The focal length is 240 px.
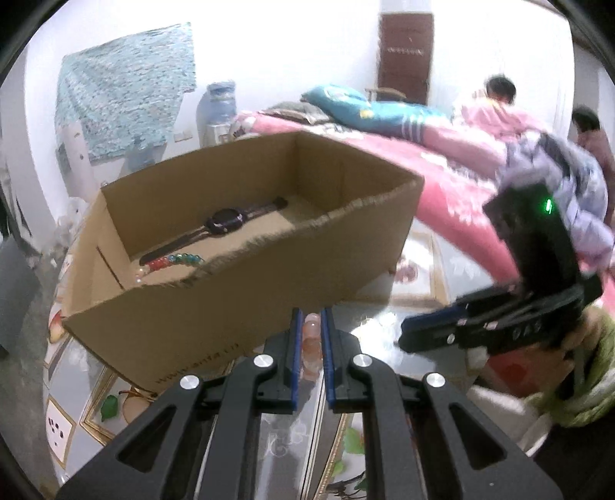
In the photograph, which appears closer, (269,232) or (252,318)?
(252,318)

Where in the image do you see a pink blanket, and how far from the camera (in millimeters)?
(442, 169), 467 millimeters

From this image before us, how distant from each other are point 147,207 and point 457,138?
2.542ft

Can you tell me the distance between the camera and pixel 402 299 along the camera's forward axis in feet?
0.76

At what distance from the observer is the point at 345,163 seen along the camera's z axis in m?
0.27

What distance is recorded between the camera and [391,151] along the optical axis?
532mm

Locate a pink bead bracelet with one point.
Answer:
(312, 340)

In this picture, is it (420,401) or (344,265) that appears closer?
(420,401)

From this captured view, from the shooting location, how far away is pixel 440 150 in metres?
0.58

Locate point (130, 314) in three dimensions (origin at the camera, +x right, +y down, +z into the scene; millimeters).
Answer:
(-90, 28, 93)

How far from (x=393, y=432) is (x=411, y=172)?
217 mm

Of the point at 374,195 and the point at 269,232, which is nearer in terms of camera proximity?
the point at 374,195

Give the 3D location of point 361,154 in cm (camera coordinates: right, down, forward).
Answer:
(6.1, -12.0, 24.8)

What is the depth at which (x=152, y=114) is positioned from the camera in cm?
140.0

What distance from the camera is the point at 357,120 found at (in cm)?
70.5

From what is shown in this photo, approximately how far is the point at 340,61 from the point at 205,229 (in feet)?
9.35

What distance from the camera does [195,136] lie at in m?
1.79

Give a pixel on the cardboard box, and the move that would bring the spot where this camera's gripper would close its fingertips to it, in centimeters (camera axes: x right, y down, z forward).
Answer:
(246, 292), offset (-3.7, -1.4, 0.8)

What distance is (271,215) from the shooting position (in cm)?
33.8

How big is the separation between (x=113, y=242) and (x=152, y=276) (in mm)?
66

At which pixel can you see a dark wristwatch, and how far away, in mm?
(227, 221), 301 mm
